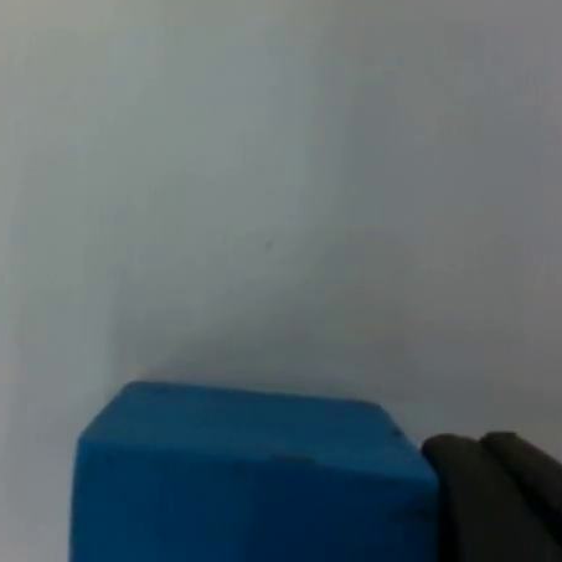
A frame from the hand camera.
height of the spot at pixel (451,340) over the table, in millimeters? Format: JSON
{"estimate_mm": 0}
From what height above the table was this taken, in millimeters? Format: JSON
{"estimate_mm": 155}
